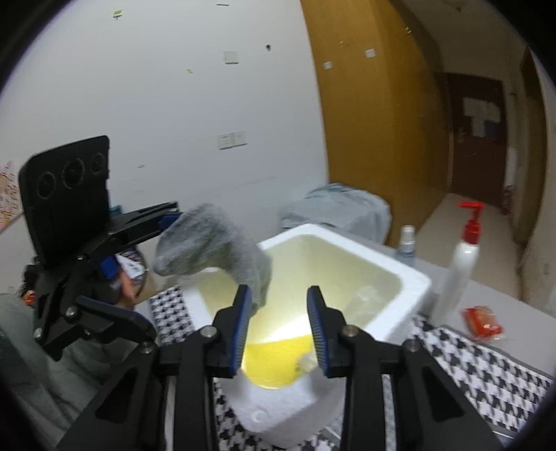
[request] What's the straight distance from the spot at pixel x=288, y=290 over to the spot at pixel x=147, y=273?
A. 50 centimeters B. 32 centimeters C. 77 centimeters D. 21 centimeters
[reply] A
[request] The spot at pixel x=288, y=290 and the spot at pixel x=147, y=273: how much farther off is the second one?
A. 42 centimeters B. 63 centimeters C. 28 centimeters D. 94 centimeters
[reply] C
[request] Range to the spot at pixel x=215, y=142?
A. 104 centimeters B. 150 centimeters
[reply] A
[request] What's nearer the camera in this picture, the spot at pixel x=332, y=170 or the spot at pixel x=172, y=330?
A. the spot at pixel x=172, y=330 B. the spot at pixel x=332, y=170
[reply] A
